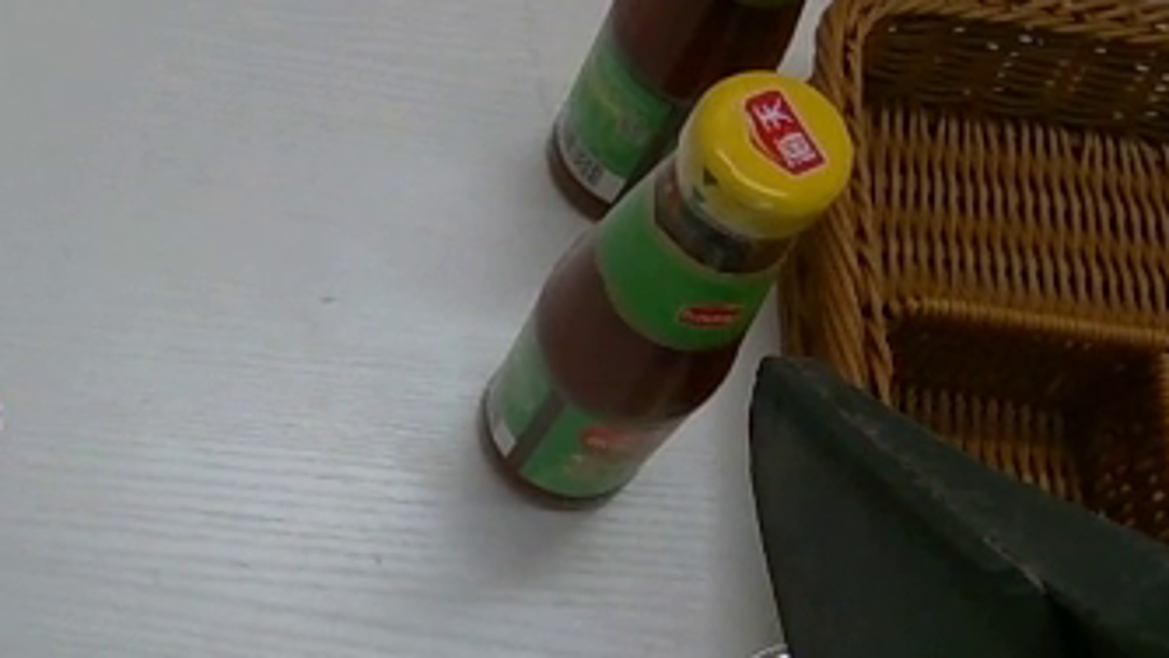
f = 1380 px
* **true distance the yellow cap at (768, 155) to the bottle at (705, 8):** 11.3 centimeters
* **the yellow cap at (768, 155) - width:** 3.2 centimeters
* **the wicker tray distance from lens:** 49.0 centimeters
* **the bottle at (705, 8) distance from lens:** 37.3 centimeters
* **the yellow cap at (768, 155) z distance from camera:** 27.0 centimeters
